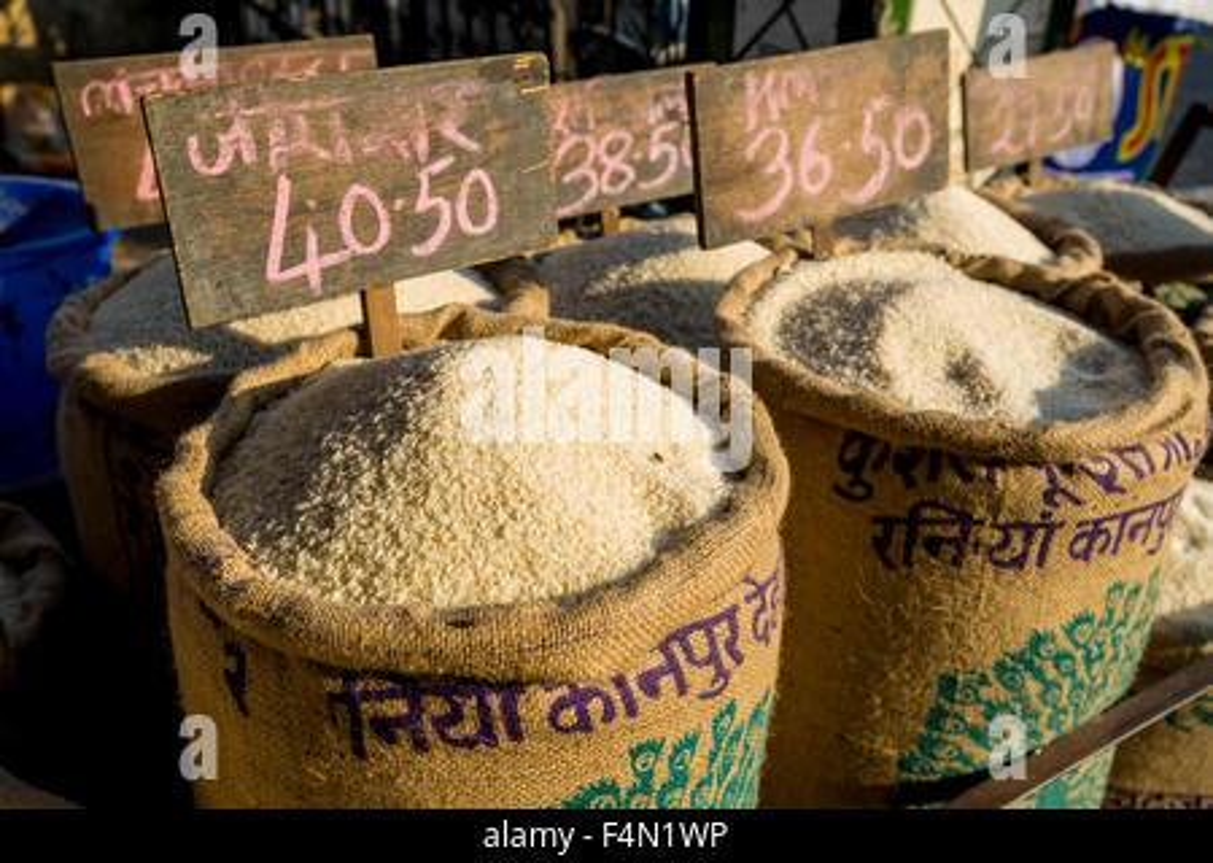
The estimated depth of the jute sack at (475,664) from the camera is 40 in.
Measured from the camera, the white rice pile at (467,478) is 44 in away.
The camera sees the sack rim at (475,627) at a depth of 40 in.
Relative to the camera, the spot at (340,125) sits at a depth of 51 in.
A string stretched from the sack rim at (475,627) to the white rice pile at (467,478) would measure 6 in.
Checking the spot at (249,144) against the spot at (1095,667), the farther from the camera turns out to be the spot at (1095,667).
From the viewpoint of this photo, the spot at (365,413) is 47 in away.
